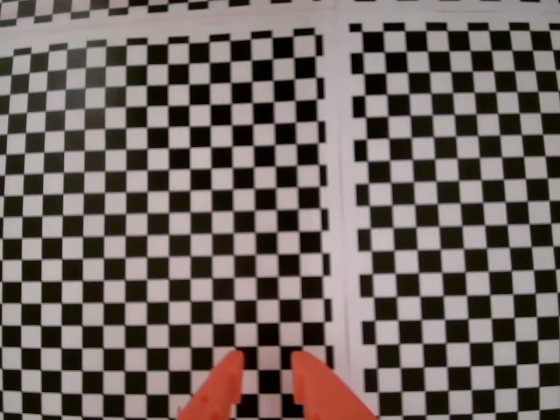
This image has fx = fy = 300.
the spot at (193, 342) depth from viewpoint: 10.2cm.
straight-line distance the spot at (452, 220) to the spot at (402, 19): 7.0cm.
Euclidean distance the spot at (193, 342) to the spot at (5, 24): 13.2cm.
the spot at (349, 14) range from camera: 10.3cm.
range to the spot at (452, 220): 10.1cm.
